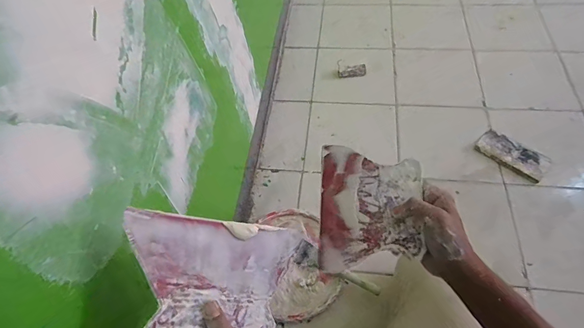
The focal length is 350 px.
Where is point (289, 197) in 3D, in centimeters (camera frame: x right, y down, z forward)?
(-0.8, 10.1, 105.7)

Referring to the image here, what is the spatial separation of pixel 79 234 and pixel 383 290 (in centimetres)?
68.6

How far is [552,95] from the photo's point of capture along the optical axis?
1.200 metres

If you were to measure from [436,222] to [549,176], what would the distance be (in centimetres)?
86.2

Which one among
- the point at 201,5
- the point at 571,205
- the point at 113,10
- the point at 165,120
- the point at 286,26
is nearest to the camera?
the point at 113,10

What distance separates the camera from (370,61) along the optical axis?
1303mm

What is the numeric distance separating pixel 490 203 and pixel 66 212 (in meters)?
0.999

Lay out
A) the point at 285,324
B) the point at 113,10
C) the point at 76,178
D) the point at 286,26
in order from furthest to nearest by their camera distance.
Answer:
the point at 286,26 → the point at 285,324 → the point at 113,10 → the point at 76,178

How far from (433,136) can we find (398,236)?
0.763 m

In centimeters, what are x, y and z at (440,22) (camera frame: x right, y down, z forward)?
(59.3, -56.9, 140.4)

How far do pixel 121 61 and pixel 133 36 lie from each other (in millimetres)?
45

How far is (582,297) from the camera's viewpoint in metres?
0.851

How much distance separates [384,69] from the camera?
130.6 centimetres

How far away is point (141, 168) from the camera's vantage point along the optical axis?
48.0 cm

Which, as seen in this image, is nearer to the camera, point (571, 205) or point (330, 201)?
point (330, 201)

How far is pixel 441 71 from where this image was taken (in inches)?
57.26

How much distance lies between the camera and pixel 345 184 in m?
0.475

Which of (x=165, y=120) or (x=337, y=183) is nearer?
(x=337, y=183)

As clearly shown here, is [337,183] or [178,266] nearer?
[178,266]

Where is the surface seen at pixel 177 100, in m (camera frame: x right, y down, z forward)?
(-0.187, -0.105, 0.574)

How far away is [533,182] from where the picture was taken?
101.5cm

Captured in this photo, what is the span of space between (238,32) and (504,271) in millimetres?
919

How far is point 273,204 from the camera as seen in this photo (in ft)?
3.446
